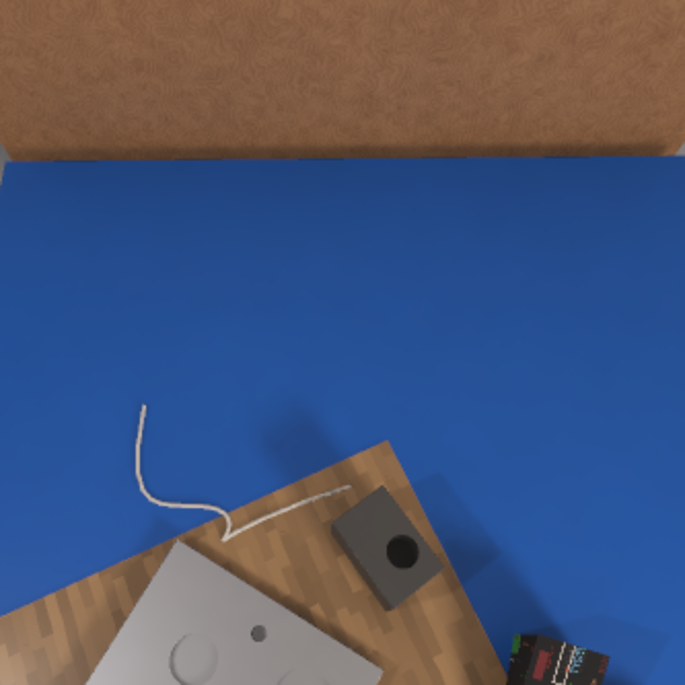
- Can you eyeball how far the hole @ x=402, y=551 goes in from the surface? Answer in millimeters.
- about 26 millimetres
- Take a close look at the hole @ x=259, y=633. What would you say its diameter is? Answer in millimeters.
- about 11 millimetres
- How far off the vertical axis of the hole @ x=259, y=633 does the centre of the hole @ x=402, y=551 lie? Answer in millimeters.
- about 115 millimetres
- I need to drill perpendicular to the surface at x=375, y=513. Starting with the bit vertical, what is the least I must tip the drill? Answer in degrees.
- about 0°
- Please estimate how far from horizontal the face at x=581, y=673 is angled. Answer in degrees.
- about 28°
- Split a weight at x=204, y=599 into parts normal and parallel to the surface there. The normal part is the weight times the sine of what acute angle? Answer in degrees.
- about 90°
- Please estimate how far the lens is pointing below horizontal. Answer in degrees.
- about 68°
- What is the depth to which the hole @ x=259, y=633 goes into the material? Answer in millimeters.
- about 12 millimetres
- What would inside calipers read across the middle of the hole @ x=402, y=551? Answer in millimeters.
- about 23 millimetres
